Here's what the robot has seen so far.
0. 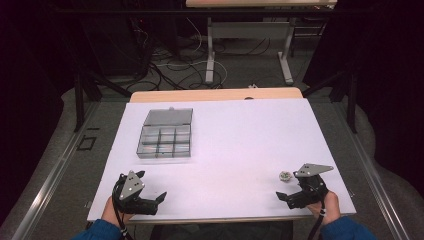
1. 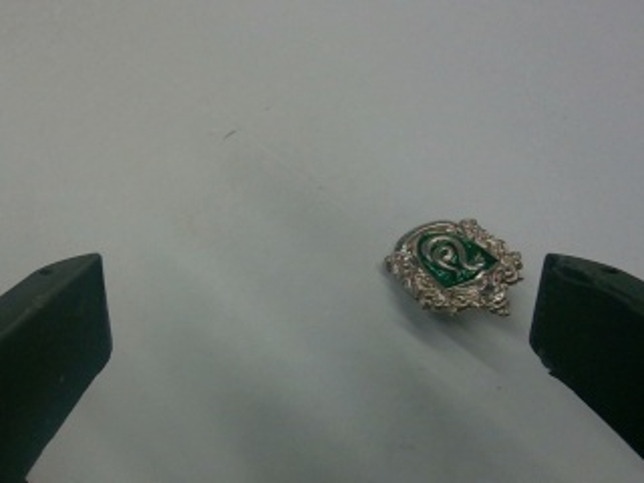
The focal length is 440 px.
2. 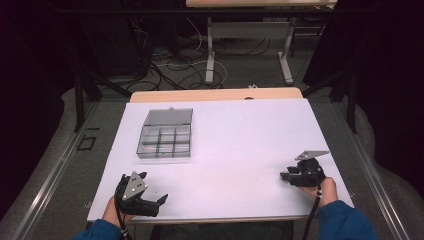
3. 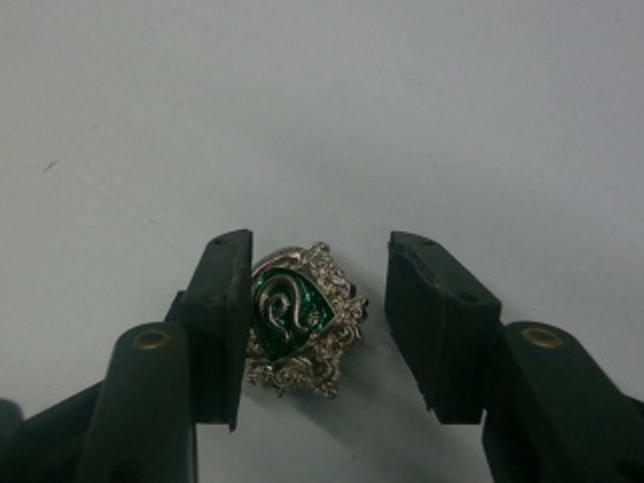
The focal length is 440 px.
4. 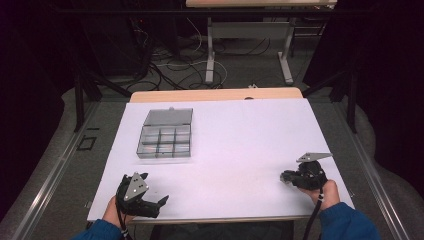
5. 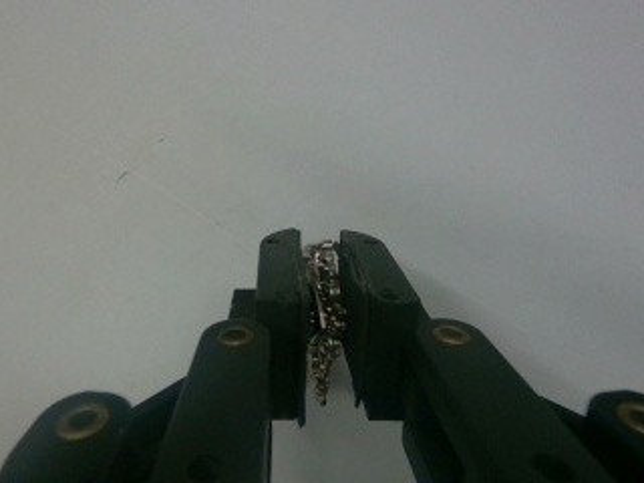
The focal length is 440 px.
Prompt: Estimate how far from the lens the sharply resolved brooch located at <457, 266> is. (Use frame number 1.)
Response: 13.0cm

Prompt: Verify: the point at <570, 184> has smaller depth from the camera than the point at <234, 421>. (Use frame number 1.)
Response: no

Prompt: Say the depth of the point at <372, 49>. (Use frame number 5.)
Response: 17.1cm

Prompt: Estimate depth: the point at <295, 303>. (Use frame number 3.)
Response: 9.1cm

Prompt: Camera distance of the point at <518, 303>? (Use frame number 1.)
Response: 14.0cm

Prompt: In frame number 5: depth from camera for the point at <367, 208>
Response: 14.4cm

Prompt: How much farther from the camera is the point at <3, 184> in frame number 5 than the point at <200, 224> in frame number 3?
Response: 2.7cm

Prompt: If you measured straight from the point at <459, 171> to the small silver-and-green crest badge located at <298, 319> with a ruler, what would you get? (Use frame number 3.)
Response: 7.1cm

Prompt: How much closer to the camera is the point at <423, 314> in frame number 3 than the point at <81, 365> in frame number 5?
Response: 4.5cm

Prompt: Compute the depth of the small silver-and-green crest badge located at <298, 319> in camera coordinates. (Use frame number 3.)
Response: 9.3cm

